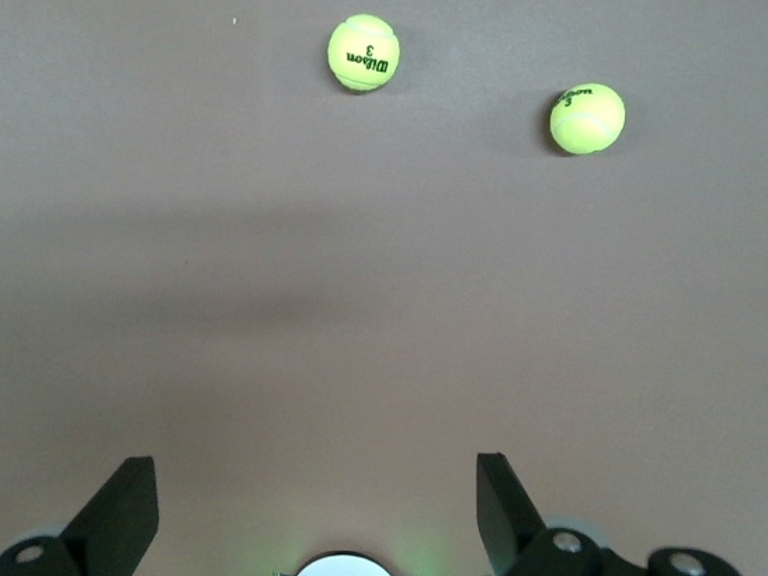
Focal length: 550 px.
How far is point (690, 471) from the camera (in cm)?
66.2
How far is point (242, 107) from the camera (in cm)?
56.9
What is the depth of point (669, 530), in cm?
68.4
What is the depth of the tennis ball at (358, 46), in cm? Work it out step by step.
Actual size ≈ 6.7 cm
Edge pixels: (338, 26), (389, 78)
Apparent size = √((389 − 338)² + (78 − 26)²) = 73 px
Distance from the camera = focal length × actual size ÷ apparent size = 550 × 6.7 ÷ 73 = 50.5 cm
